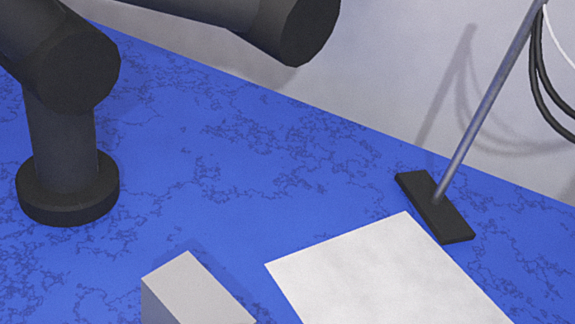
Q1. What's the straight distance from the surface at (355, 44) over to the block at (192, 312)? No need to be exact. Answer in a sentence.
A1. The block at (192, 312) lies at a distance from the surface at (355, 44) of about 57 centimeters.

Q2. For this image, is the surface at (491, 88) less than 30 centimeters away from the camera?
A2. nope

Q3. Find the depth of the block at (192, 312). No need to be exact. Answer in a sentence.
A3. From the lens, the block at (192, 312) is about 46 centimeters away.

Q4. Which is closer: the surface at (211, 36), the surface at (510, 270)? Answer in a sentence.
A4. The surface at (211, 36) and the surface at (510, 270) differ in depth, and the closer of them is the surface at (510, 270).

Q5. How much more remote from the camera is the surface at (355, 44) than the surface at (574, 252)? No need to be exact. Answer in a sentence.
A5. The offset in depth of the surface at (355, 44) relative to the surface at (574, 252) is 15 centimeters.

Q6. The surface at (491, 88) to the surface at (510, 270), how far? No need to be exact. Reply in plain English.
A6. Straight-line distance, the surface at (491, 88) to the surface at (510, 270): 24 centimeters.

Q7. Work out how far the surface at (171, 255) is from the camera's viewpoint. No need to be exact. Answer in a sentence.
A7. The z-distance from the camera to the surface at (171, 255) is 59 centimeters.

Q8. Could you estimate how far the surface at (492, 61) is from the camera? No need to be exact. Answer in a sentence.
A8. The camera is separated from the surface at (492, 61) by 81 centimeters.

